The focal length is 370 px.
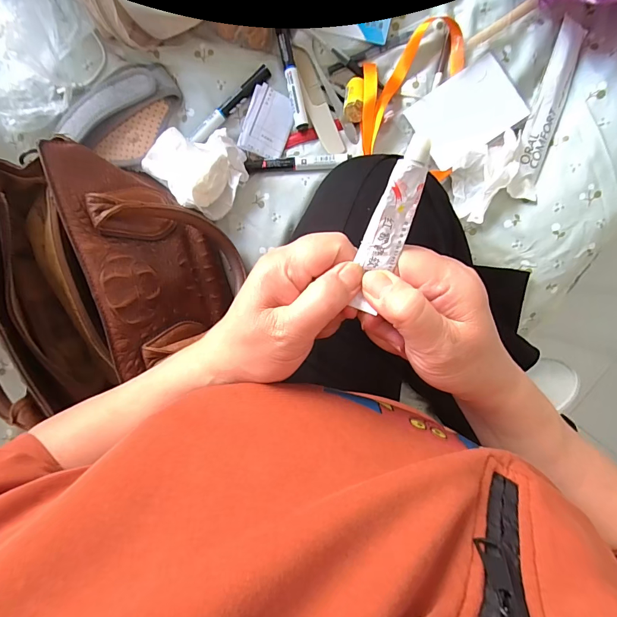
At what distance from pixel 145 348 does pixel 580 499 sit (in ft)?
1.217

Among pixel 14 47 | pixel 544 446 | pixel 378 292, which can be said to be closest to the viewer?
pixel 378 292

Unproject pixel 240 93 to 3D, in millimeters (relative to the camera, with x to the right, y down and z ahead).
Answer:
(-84, -265, 455)

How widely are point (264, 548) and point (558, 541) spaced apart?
0.140 metres

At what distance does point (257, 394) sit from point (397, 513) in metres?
0.095

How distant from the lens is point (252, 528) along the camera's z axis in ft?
0.470

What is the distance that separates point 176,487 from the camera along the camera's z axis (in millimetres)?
156

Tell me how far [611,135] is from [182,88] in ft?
1.705

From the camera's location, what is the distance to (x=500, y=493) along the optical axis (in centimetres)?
19.4

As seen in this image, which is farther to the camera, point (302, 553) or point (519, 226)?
point (519, 226)

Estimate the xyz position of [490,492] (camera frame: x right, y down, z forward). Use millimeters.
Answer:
(95, 96, 192)

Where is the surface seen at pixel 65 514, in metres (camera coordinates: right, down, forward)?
(-0.089, 0.075, 0.135)

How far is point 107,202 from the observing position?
1.182 feet

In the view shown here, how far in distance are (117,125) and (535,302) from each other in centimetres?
56.6

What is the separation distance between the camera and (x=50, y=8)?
0.411m

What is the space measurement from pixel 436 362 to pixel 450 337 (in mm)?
16

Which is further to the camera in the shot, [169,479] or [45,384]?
[45,384]

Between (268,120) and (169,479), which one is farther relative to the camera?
(268,120)

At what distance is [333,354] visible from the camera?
37.9cm

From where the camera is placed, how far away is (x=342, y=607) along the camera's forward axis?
127mm

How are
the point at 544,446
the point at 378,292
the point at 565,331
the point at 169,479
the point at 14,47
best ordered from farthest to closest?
the point at 565,331 → the point at 14,47 → the point at 544,446 → the point at 378,292 → the point at 169,479

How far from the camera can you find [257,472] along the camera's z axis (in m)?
0.171

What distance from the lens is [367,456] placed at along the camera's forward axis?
0.193 metres
